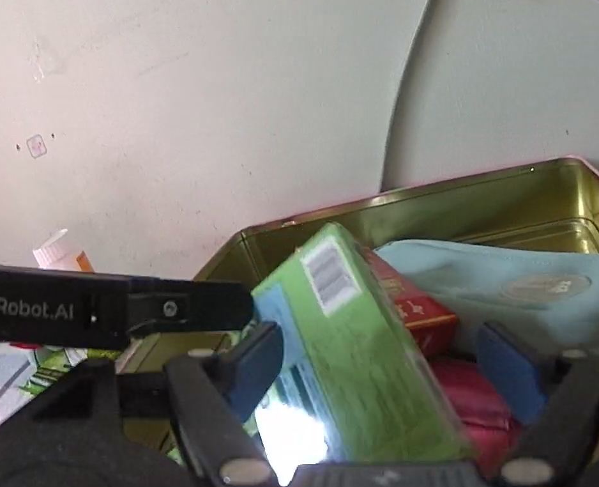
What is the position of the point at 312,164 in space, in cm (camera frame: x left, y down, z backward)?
(-1.0, -6.6, -40.0)

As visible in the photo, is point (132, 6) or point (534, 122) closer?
point (534, 122)

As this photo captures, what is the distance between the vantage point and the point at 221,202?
45.0cm

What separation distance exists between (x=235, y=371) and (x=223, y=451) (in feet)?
0.13

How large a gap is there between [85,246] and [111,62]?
0.767 ft

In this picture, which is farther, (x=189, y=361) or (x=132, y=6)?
(x=132, y=6)

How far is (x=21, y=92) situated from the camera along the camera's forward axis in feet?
1.53

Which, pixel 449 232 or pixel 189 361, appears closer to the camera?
pixel 189 361

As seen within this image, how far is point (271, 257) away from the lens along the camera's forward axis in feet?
1.41

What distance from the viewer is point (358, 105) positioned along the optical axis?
0.36 m

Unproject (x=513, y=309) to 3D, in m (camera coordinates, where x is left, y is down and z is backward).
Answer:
(-0.104, 0.033, -0.215)

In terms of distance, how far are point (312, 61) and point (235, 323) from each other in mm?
257

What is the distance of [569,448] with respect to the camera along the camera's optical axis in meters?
0.06

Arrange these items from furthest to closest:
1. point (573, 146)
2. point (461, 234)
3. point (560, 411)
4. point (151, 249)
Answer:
1. point (151, 249)
2. point (461, 234)
3. point (573, 146)
4. point (560, 411)

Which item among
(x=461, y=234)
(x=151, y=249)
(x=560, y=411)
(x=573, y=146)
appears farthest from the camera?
(x=151, y=249)

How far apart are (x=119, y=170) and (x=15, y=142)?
17.5cm

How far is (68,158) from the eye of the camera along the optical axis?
48.8cm

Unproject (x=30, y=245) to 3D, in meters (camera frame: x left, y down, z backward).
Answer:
(0.376, 0.007, -0.588)

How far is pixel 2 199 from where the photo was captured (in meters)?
0.56

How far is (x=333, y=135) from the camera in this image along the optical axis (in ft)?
1.25

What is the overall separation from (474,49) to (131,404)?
325 mm

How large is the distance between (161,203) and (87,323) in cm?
35.7

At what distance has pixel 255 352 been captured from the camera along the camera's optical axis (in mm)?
116
